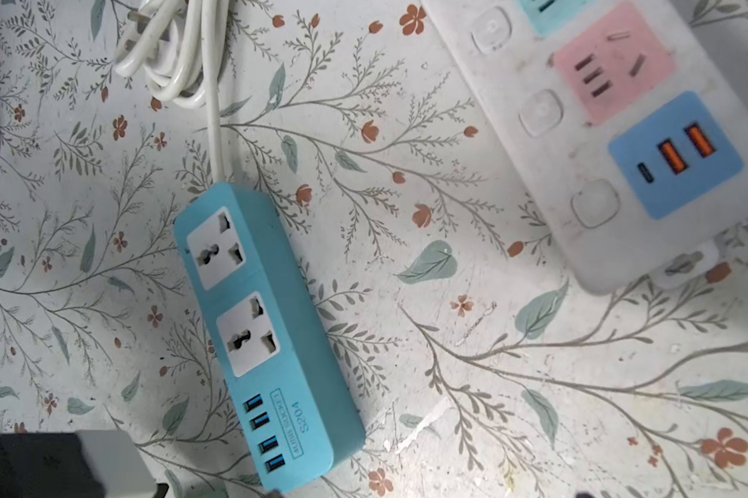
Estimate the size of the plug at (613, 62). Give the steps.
Real span ≈ 3.3 cm
Edges: (589, 28), (638, 97)
Apparent span = √((638 − 589)² + (97 − 28)²) = 85 px
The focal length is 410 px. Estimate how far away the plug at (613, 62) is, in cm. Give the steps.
Distance = focal length × real span / apparent span = 410 × 3.3 / 85 = 15.9 cm
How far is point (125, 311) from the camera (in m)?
0.296
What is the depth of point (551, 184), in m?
0.168
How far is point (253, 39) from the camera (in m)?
0.261
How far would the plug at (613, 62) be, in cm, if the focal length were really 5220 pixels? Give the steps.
Distance = focal length × real span / apparent span = 5220 × 3.3 / 85 = 202.7 cm
